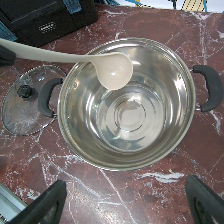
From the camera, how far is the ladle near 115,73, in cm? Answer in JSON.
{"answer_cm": 29.6}

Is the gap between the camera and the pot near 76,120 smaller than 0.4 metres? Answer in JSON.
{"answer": true}

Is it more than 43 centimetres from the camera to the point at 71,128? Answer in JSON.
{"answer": false}

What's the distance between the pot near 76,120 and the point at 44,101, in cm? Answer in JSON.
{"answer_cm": 7.1}

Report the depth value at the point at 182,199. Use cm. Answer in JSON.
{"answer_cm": 24.8}

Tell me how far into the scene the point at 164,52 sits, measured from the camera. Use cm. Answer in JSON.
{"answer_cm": 25.1}

